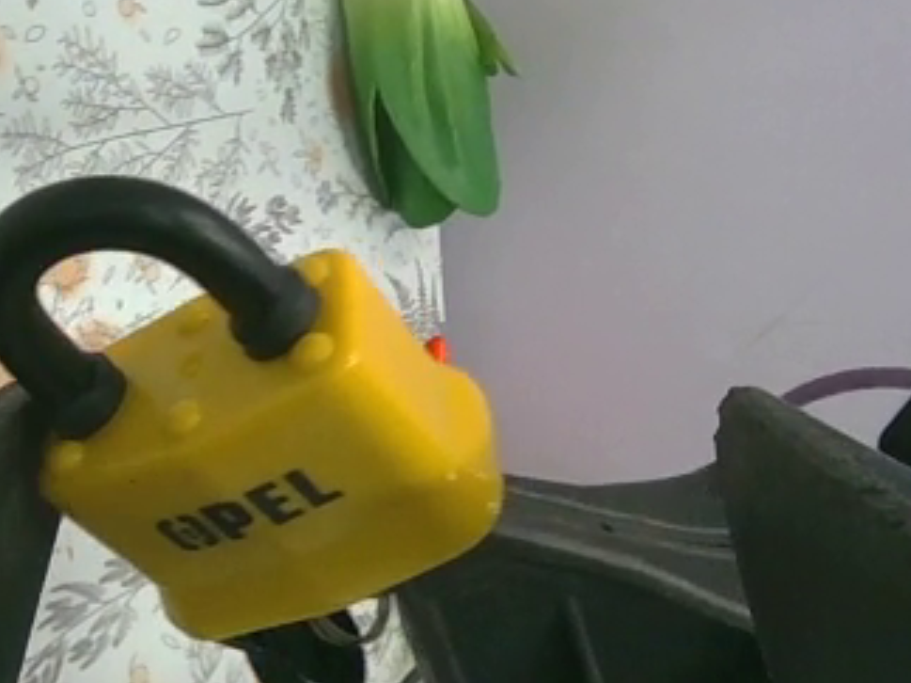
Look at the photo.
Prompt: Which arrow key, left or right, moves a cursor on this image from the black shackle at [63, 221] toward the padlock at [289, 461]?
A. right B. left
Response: A

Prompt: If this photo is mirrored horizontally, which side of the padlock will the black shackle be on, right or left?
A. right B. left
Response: A

